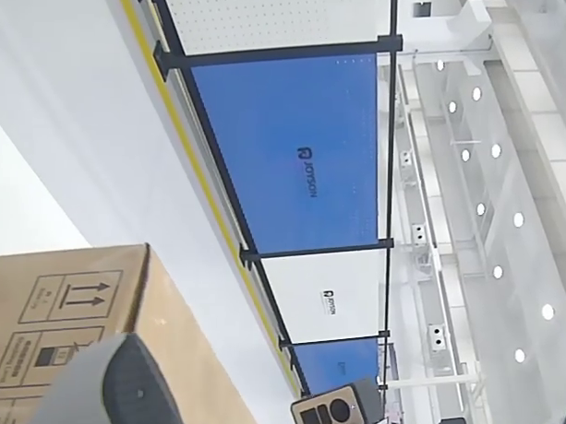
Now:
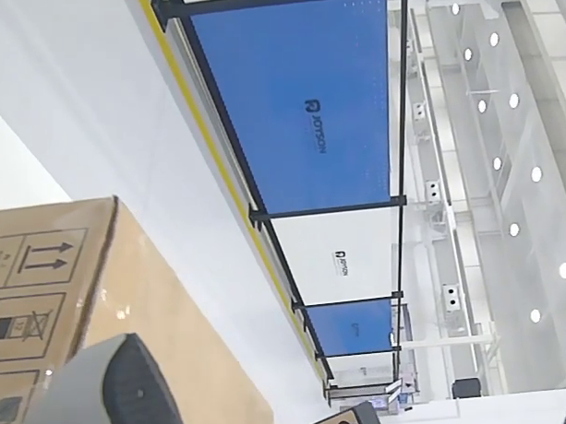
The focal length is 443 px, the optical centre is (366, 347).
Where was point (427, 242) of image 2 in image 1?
[414, 283]
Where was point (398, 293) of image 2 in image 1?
[385, 332]
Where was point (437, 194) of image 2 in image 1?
[423, 237]
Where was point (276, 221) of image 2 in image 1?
[266, 261]
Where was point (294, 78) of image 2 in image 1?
[287, 127]
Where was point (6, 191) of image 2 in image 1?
[30, 231]
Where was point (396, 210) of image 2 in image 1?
[383, 252]
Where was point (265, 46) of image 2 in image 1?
[261, 97]
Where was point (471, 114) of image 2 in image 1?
[455, 163]
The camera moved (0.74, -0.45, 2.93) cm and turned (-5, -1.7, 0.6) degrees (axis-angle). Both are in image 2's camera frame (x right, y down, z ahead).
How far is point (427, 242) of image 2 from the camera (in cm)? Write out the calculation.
Match in image 1: (414, 283)
Lens distortion: small
With the camera's turn undone = (414, 283) rotated by (5, 1.7, -0.6) degrees = (427, 242)
Shift in x = 427 − 427 = 0 px, too small to triangulate
Estimated depth ≈ 731.1 cm
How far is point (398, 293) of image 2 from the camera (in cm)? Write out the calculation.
Match in image 1: (385, 332)
Lens distortion: small
With the camera's turn undone = (385, 332) rotated by (5, 1.7, -0.6) degrees = (398, 293)
Shift in x = 398 − 398 = 0 px, too small to triangulate
Estimated depth ≈ 444.9 cm
